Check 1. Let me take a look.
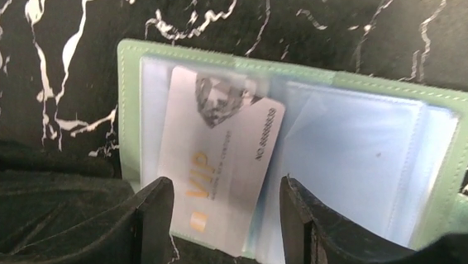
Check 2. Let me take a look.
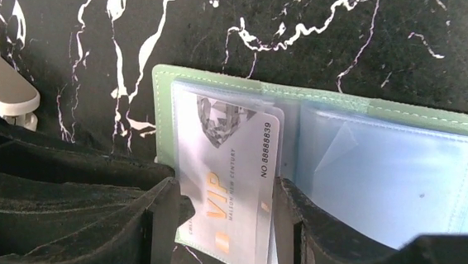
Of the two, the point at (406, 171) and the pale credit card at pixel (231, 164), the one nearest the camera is the point at (406, 171).
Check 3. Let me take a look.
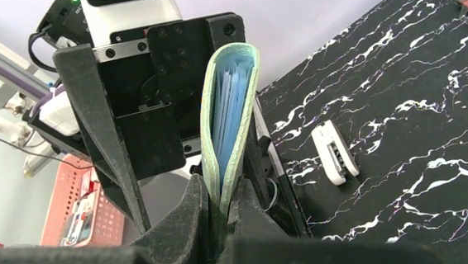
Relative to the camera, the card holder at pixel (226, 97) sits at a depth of 14.0 centimetres.
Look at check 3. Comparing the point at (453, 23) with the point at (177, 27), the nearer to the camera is the point at (177, 27).
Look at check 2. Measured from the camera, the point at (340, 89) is 13.7 centimetres away.
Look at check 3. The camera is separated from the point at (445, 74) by 49.3 centimetres.
